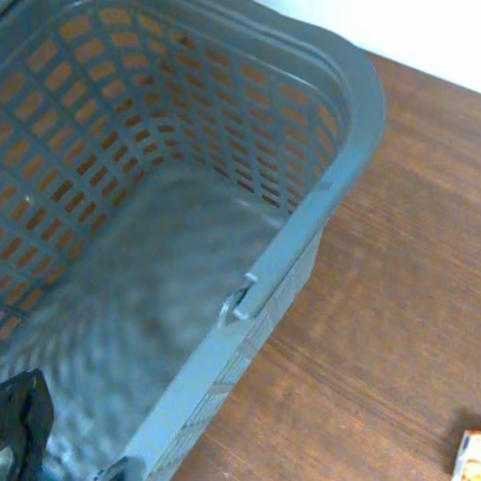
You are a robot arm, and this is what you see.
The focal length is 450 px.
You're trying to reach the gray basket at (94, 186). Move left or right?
left
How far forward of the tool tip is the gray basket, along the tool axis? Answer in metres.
0.382
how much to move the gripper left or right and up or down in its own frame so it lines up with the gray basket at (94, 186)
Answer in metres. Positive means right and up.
(-0.193, -0.093)
